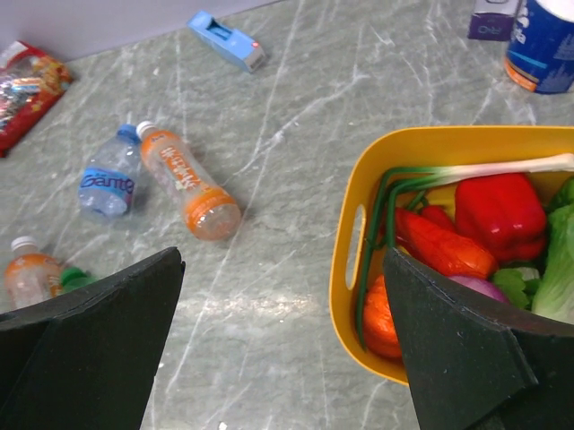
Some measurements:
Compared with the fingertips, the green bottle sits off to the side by 0.296m left.
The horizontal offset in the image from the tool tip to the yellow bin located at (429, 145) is 0.127m right.
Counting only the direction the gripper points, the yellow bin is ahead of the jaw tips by 0.171m.
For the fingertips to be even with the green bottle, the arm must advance 0.155m.
